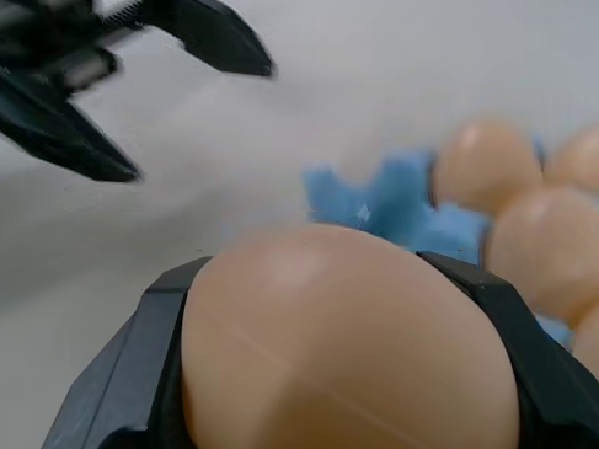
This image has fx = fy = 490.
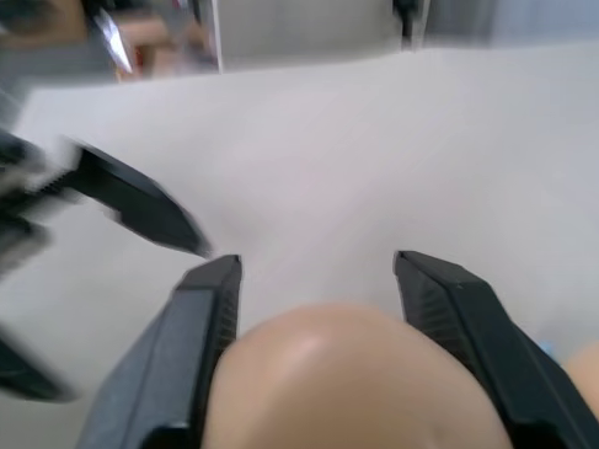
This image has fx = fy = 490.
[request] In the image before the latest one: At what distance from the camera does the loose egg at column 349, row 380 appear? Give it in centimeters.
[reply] approx. 5.6 cm
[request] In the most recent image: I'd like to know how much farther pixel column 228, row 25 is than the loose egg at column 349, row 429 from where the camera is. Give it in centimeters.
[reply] approx. 77.6 cm
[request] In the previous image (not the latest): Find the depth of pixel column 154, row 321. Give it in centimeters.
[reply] approx. 6.8 cm
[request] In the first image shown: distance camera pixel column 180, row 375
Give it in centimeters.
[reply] approx. 6.5 cm
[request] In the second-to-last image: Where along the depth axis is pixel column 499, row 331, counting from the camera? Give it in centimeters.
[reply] approx. 6.8 cm
